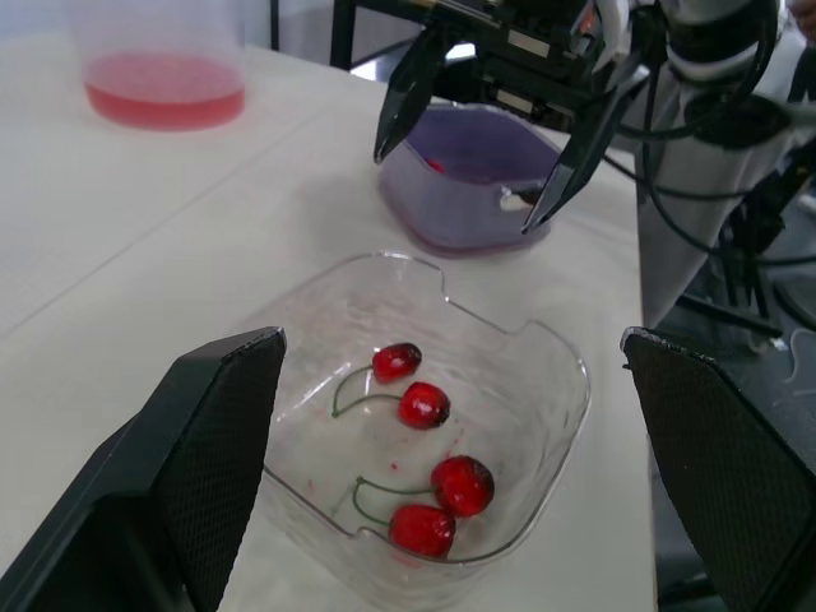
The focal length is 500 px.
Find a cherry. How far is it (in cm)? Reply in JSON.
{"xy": [463, 483], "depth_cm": 24.8}
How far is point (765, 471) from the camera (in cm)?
6.3
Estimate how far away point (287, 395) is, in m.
0.29
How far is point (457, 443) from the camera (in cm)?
29.0
